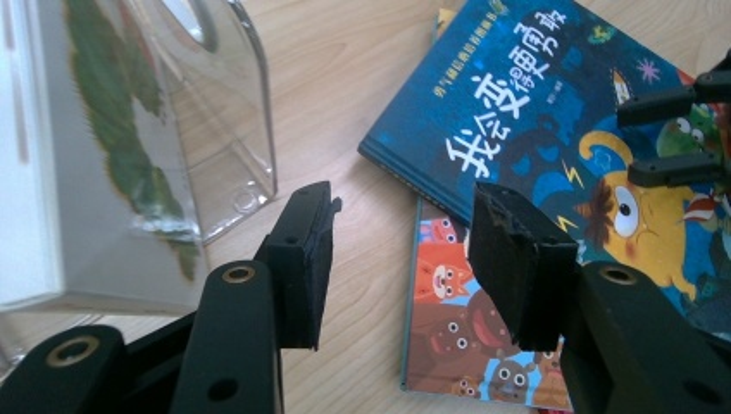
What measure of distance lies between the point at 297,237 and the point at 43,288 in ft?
0.193

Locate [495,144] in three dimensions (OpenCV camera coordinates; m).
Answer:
(0.085, -0.041, 0.245)

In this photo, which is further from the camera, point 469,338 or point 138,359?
point 469,338

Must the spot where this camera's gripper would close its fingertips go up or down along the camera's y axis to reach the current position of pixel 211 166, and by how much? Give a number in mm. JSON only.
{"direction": "up", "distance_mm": 28}

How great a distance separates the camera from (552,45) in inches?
11.04

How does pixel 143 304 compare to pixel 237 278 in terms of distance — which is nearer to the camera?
pixel 237 278

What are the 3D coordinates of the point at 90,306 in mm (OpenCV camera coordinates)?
(-74, 27, 99)

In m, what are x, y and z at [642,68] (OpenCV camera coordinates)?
(0.216, -0.109, 0.290)

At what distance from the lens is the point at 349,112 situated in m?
0.266

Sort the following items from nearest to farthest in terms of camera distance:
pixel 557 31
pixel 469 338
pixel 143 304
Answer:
pixel 143 304 → pixel 469 338 → pixel 557 31

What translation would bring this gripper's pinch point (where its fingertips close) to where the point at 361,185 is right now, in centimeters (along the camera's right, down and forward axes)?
(-1.3, -1.6, 14.0)

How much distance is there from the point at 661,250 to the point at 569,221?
67 millimetres

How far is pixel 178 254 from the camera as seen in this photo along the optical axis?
0.563 ft

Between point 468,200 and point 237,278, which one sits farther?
point 468,200

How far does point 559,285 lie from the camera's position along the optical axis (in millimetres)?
75

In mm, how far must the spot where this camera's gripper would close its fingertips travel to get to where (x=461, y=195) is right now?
128

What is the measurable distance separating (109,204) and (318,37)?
0.212 metres

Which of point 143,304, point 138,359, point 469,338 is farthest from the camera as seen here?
point 469,338

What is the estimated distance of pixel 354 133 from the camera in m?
0.262

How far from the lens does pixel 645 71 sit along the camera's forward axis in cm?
29.0

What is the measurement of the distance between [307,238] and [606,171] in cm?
25.0

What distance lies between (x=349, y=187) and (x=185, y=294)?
0.120m

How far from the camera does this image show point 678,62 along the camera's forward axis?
34.0 cm

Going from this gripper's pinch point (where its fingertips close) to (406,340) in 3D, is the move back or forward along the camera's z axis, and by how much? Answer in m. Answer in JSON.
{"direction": "forward", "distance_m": 0.097}

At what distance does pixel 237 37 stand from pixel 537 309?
0.376 ft

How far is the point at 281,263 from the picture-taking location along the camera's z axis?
0.250 feet

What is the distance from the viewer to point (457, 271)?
0.223 m
